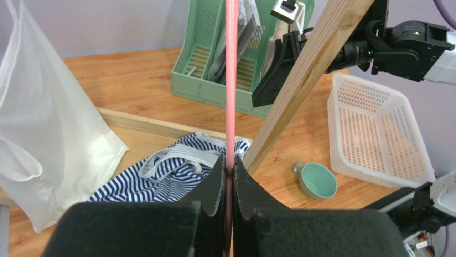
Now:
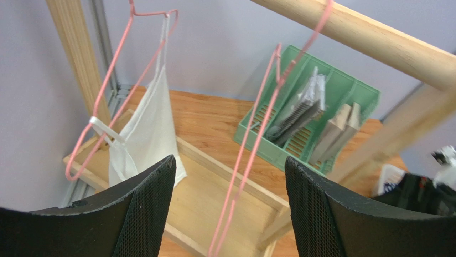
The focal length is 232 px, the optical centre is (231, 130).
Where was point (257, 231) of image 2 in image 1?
hidden
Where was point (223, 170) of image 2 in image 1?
[169, 128]
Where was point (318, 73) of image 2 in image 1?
out of view
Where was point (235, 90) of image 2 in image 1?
[157, 37]
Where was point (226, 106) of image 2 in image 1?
[152, 59]
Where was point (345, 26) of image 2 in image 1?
out of view
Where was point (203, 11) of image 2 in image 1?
out of view
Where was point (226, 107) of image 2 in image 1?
[153, 59]
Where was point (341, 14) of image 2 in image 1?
out of view
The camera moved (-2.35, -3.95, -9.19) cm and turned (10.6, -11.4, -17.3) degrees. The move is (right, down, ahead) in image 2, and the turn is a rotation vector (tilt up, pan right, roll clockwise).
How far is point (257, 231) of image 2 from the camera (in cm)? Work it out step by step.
Match in image 1: hidden, so can't triangulate
Estimated depth ≈ 62.9 cm
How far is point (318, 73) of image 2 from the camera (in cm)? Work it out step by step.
Match in image 1: out of view, so can't triangulate
Estimated depth ≈ 77.2 cm
